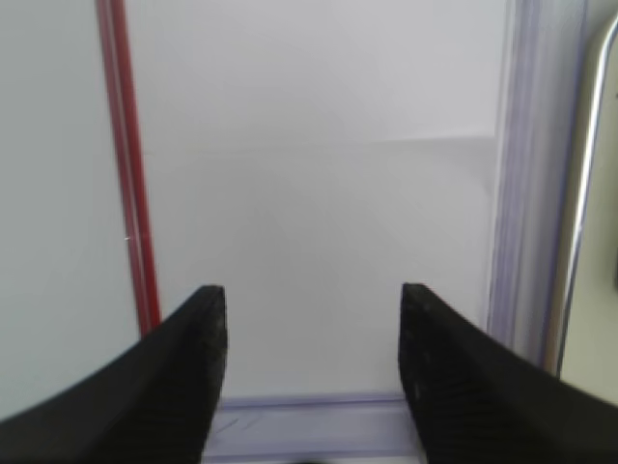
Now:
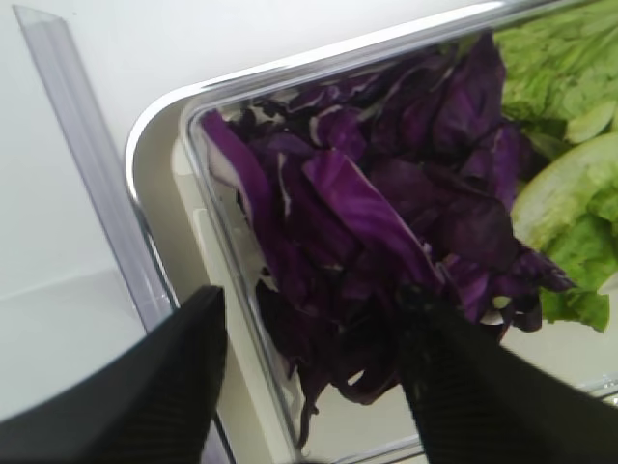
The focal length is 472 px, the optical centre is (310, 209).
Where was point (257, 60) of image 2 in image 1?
out of view
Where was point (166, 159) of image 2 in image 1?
[598, 41]
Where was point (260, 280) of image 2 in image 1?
out of view
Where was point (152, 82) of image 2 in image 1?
out of view
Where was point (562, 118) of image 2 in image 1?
out of view
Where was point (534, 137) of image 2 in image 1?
out of view
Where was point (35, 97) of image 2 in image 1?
out of view
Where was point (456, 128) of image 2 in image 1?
out of view
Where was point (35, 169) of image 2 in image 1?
[474, 21]
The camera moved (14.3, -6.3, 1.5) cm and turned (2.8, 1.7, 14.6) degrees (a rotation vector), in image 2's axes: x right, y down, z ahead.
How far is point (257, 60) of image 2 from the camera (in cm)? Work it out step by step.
Same point in image 1: out of view, so can't triangulate
Depth by eye ≈ 17.8 cm
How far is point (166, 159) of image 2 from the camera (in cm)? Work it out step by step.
Same point in image 1: (598, 41)
Lens distortion: small
With the camera's turn undone = (598, 41) rotated by (-2.8, -1.7, -14.6) degrees = (527, 6)
Disparity in x = 527 − 166 = 361 px
Pixels from centre = 527 − 310 = 217 px
Depth = (focal length × move right − pixels from centre × move ahead) ÷ disparity = (472 × 14.3 − 217 × 1.5) ÷ 361 = (6749.6 − 325.5) ÷ 361 = 6424.1 ÷ 361 = 17.8 cm
